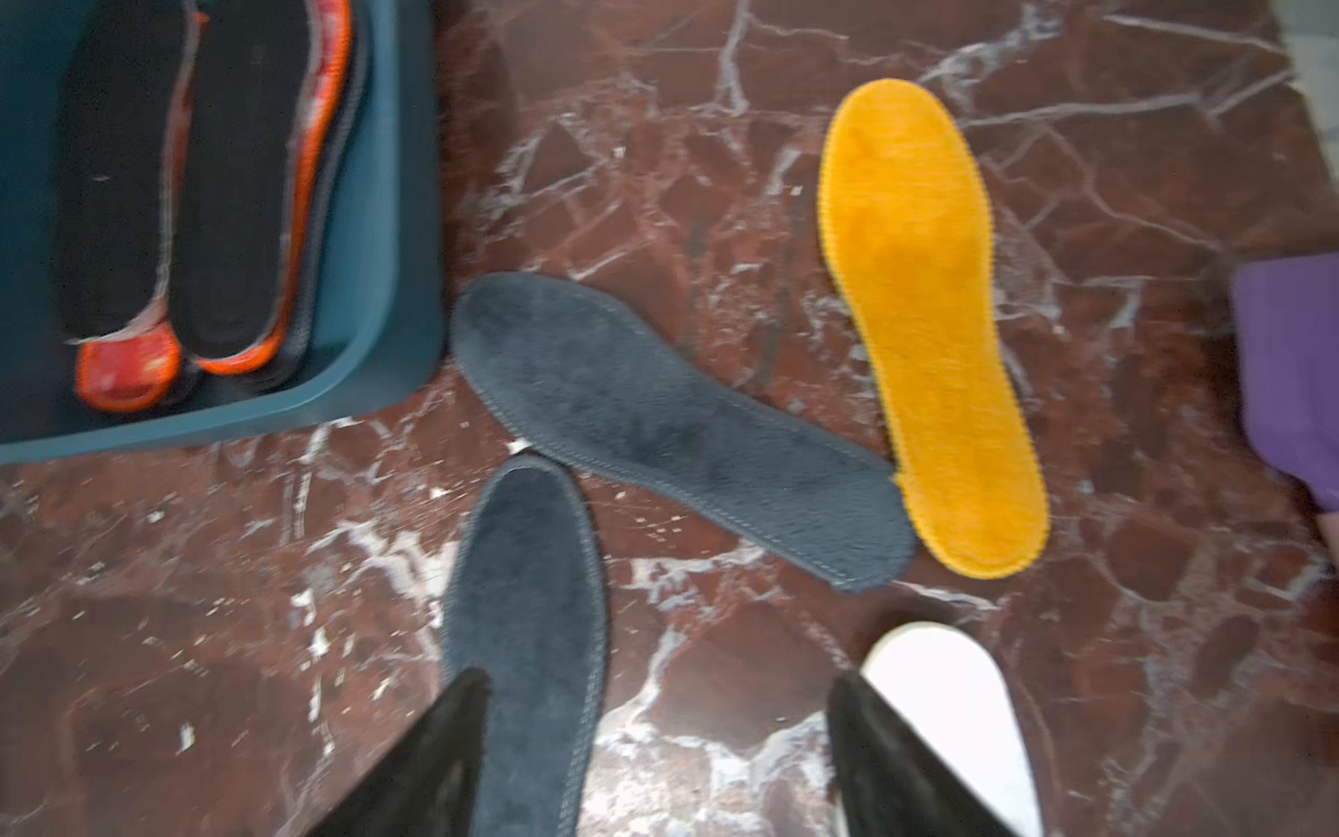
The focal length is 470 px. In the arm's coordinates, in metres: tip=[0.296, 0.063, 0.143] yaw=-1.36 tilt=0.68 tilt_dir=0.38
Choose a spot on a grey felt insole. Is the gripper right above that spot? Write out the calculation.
Grey felt insole: at (565, 361)
Where the gripper would land: (693, 596)
Gap right in the image ≈ -0.066 m
Gap up in the image ≈ 0.110 m
Image right, in the arm's axes = (cos(yaw), sin(yaw)) = (cos(-1.36), sin(-1.36)) = (0.209, -0.978)
Image up, in the arm's axes = (-sin(yaw), cos(yaw)) = (0.978, 0.209)
Move = gap right · image right + gap up · image up = -0.066 · (0.209, -0.978) + 0.110 · (0.978, 0.209) = (0.094, 0.088) m
Target = tip + move = (0.296, 0.063) + (0.094, 0.088) = (0.390, 0.151) m
Distance to move = √(0.094² + 0.088²) = 0.129 m
Lined up (within 0.02 m)? 0.129 ≥ 0.02, so no
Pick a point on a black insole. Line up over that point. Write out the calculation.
Black insole: at (225, 294)
Where the gripper would land: (693, 596)
Gap right in the image ≈ -0.241 m
Gap up in the image ≈ 0.140 m
Image right, in the arm's axes = (cos(yaw), sin(yaw)) = (cos(-1.36), sin(-1.36)) = (0.209, -0.978)
Image up, in the arm's axes = (-sin(yaw), cos(yaw)) = (0.978, 0.209)
Move = gap right · image right + gap up · image up = -0.241 · (0.209, -0.978) + 0.140 · (0.978, 0.209) = (0.087, 0.265) m
Target = tip + move = (0.296, 0.063) + (0.087, 0.265) = (0.383, 0.328) m
Distance to move = √(0.087² + 0.265²) = 0.279 m
Lined up to begin with (within 0.02 m)? 0.279 ≥ 0.02, so no
